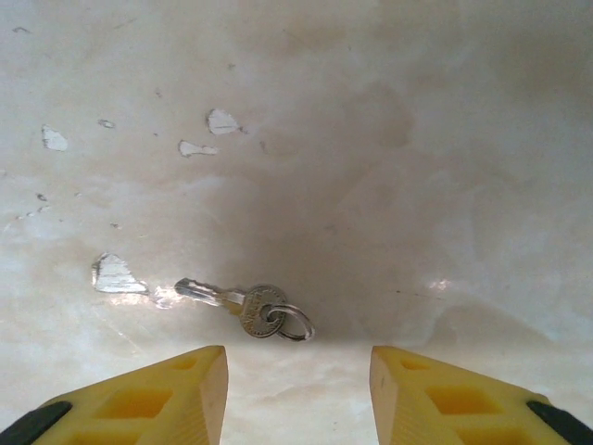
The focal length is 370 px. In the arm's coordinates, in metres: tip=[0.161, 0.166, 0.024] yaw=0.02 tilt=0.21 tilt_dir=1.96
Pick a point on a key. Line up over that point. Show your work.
Key: pixel (250, 305)
Spot straight below the gripper: (303, 327)
Offset right in the image ≈ -0.016 m
Offset up in the image ≈ 0.007 m
Image right, in the arm's axes = (cos(yaw), sin(yaw)) = (cos(0.02), sin(0.02)) = (1.000, 0.020)
Image up, in the arm's axes = (-sin(yaw), cos(yaw)) = (-0.020, 1.000)
Move = offset right × image right + offset up × image up = -0.016 × (1.000, 0.020) + 0.007 × (-0.020, 1.000) = (-0.016, 0.007) m
Target = tip + move = (0.161, 0.166) + (-0.016, 0.007) = (0.145, 0.173) m
Length of the move = √((-0.016)² + 0.007²) = 0.017 m
Lined up before the move (within 0.02 m)? 0.017 < 0.02, so yes
